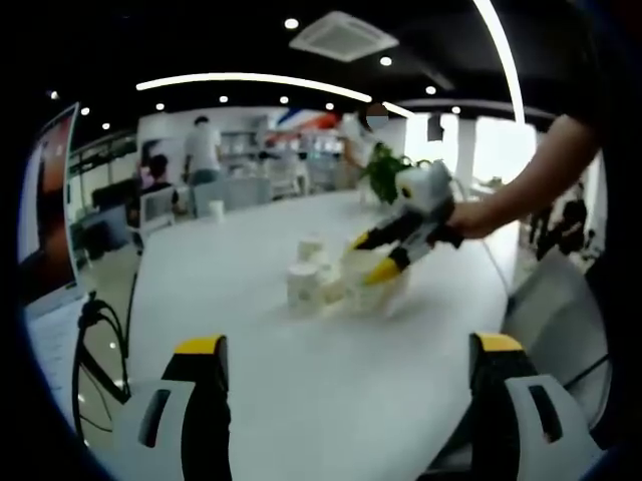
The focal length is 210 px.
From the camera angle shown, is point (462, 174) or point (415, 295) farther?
point (462, 174)

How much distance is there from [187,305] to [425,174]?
0.491m

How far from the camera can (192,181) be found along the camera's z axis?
1.844m

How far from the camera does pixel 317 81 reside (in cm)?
356.1

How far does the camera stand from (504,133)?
3.411 metres

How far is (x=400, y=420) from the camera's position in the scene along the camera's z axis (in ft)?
0.587

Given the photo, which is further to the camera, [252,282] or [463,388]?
[252,282]

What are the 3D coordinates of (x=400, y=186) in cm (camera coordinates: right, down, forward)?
(8.4, -8.8, 30.0)

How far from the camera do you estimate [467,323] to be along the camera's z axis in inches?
12.71

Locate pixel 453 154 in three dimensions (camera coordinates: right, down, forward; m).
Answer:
(2.723, -2.266, 4.440)

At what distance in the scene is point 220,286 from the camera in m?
0.412

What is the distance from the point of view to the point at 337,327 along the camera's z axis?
13.00 inches

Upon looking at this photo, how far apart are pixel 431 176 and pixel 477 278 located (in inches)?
13.60

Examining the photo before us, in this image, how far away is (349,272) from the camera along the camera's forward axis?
0.303 meters

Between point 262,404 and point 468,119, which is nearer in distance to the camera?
point 262,404

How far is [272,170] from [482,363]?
3.315 meters

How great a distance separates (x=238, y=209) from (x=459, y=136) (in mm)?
5292
